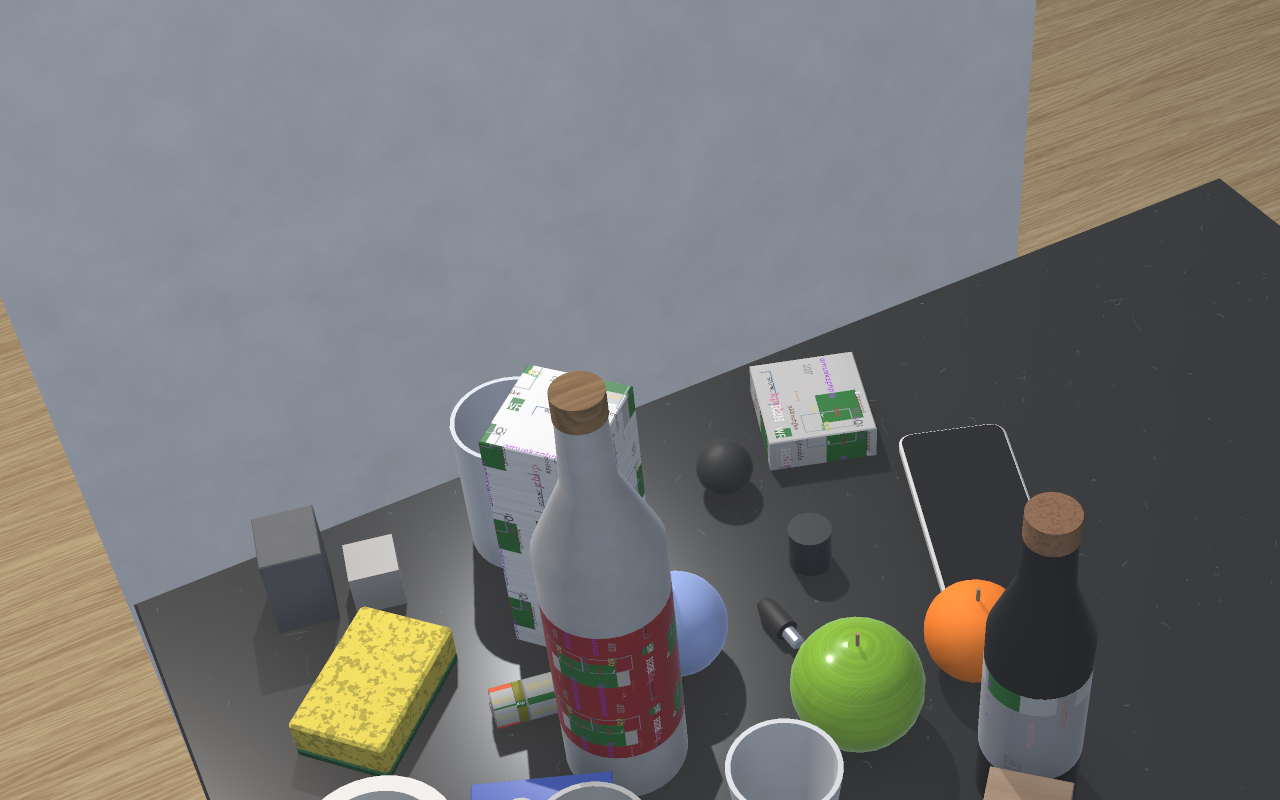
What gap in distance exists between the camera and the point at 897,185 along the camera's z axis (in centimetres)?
175.2

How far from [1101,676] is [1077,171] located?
63.18 inches

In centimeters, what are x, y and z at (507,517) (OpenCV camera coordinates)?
(-8.1, 7.2, 113.0)

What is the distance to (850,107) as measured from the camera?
1.665 metres

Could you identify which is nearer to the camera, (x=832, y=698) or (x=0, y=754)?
(x=832, y=698)

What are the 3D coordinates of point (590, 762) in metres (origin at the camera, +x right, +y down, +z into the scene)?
(-0.029, 0.216, 1.103)

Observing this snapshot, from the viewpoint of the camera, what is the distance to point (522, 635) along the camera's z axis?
1210 millimetres

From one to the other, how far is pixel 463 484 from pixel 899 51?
0.657 m

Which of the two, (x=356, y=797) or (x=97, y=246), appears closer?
(x=356, y=797)

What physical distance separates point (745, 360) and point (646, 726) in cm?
76.9

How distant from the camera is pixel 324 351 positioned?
1566 mm

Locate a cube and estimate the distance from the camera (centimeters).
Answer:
[374,573], 122.2 centimeters

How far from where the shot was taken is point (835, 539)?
4.124 feet

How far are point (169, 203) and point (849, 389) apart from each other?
0.535 m

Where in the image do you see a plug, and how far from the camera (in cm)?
(779, 622), 118.9 cm

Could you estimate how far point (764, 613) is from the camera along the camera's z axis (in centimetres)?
119.9

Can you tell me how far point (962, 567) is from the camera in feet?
4.000

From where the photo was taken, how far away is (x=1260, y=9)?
9.543 ft

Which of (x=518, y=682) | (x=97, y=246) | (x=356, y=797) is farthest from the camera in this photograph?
(x=97, y=246)
